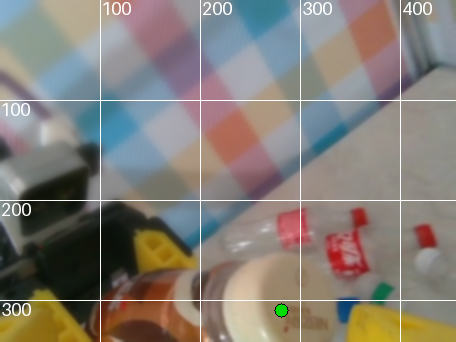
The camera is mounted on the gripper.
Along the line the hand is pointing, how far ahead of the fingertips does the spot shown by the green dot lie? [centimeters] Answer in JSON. {"value_cm": 1.1}
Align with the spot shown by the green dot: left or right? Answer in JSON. {"value": "right"}
